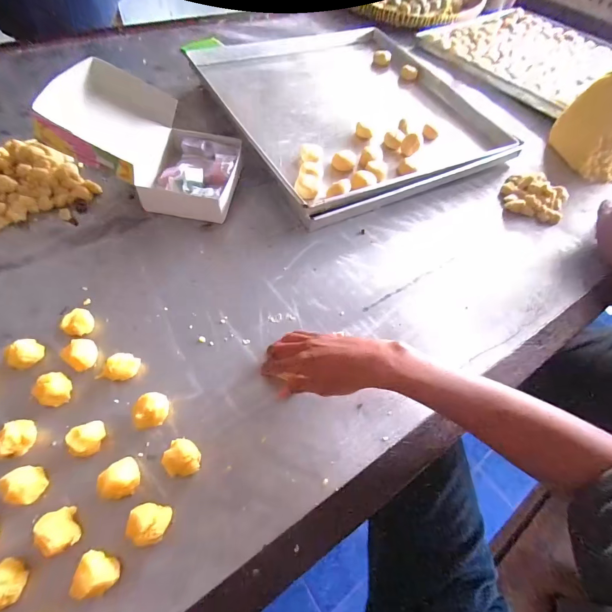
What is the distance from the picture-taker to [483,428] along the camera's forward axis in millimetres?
320

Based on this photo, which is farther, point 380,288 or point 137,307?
point 380,288

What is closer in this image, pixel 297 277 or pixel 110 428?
pixel 110 428

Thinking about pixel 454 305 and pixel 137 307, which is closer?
pixel 137 307

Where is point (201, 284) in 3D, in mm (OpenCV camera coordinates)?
(-143, -29, 453)

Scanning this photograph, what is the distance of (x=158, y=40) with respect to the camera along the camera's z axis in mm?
818

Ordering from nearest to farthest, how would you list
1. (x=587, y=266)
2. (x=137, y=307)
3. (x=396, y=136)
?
1. (x=137, y=307)
2. (x=587, y=266)
3. (x=396, y=136)

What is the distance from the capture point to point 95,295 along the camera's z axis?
434mm

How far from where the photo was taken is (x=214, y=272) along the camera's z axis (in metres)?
0.464

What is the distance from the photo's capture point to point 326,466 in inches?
13.48

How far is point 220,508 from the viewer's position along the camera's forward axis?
0.312m

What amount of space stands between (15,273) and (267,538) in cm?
45.5

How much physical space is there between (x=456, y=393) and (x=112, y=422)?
35.4 centimetres

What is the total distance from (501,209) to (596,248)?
157mm

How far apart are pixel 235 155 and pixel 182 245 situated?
0.185 metres

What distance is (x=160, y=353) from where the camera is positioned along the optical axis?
1.307 feet

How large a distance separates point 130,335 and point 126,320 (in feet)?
0.075

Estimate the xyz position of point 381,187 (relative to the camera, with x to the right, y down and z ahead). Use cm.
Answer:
(12.5, -19.6, 54.7)

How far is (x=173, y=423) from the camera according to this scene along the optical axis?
1.169ft

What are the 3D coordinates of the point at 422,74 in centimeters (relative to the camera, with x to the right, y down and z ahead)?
(26.9, -53.5, 76.5)

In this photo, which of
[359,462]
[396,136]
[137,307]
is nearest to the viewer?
[359,462]

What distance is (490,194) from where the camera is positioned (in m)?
0.621

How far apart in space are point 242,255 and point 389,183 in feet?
0.904
